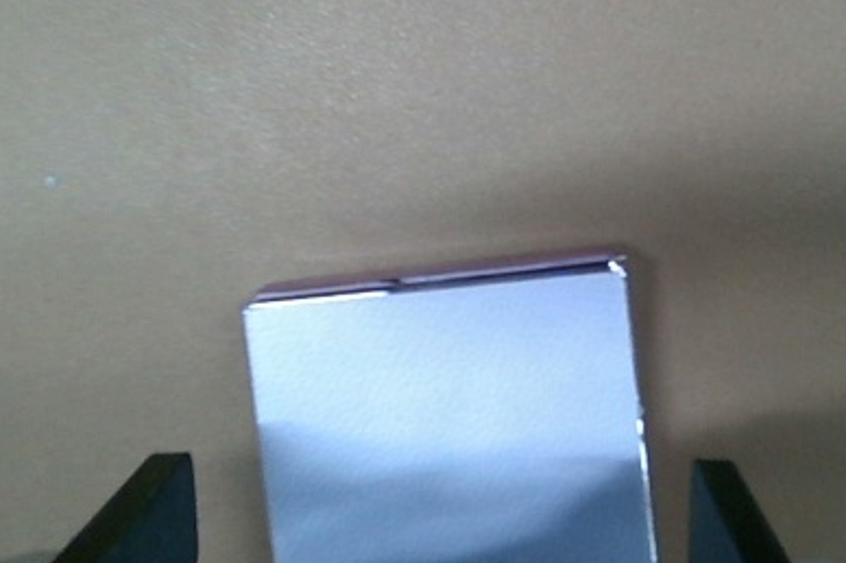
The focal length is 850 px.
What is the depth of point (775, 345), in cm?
16.8
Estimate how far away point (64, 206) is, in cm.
18.2
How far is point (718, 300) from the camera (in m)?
0.17
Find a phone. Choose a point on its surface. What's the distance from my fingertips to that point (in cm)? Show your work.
Where the fingertips would meet: pixel (451, 481), depth ≈ 16.4 cm
Phone: pixel (450, 411), depth ≈ 15.8 cm
Ahead = object depth - fingertip depth = 15.8 - 16.4 = -0.6 cm
Right of the fingertips ≈ 0.0 cm
Down from the fingertips ≈ -1.5 cm
Total distance = √(ahead² + right² + down²) = √((-0.6)² + 0.0² + (-1.5)²) = 1.6 cm
